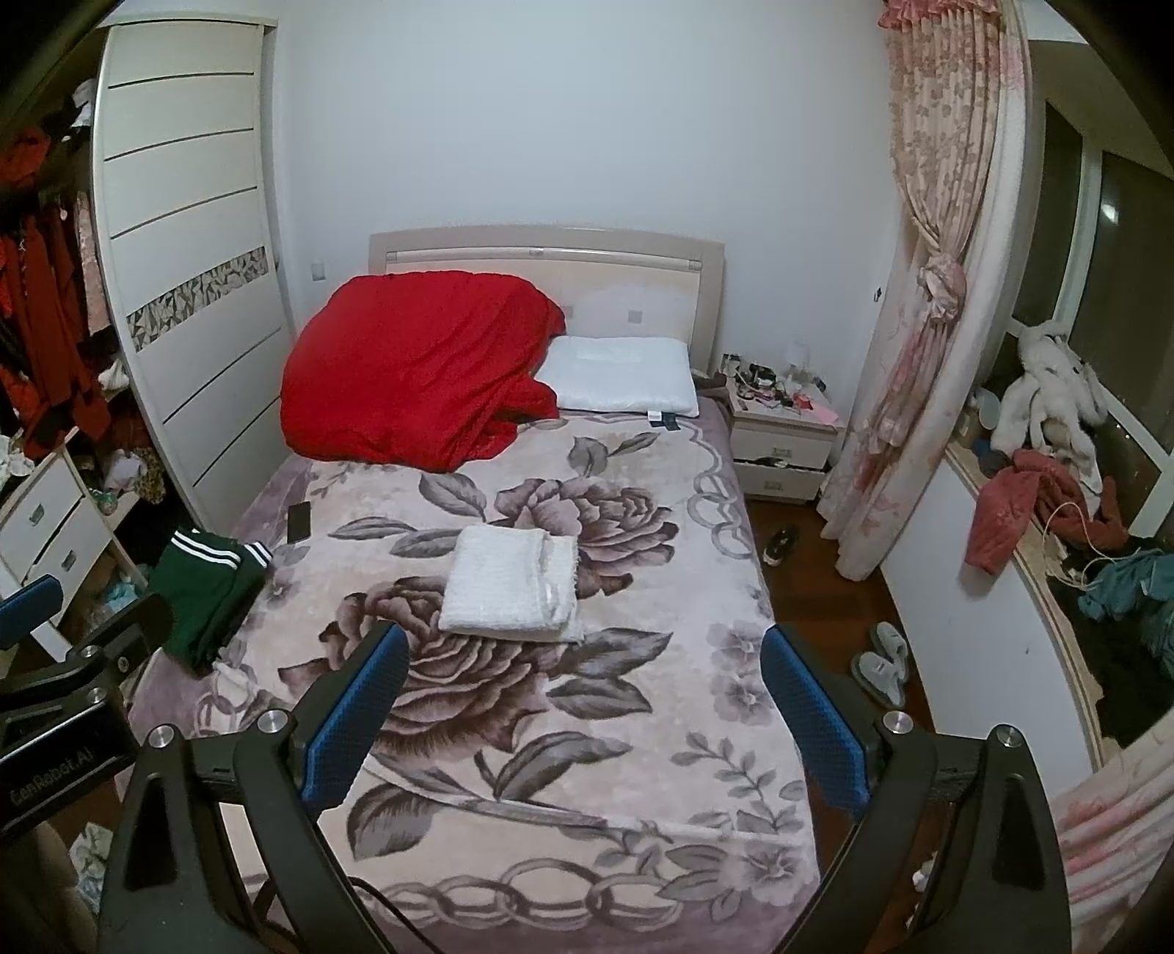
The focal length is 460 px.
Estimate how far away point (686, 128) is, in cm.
121.5
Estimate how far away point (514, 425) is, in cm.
134.8
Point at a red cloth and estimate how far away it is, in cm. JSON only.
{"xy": [413, 369], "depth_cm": 121.6}
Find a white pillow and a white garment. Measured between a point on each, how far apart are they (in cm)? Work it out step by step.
White pillow: pixel (642, 376), depth ~ 151.9 cm
White garment: pixel (511, 581), depth ~ 83.9 cm
Difference in the image plane ~ 66.1 cm
Depth difference = 151.9 - 83.9 = 68.0 cm
Straight-line distance = sqrt(difference in the image plane**2 + depth difference**2) = sqrt(66.1**2 + 68.0**2) = 94.8 cm
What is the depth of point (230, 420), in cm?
141.5
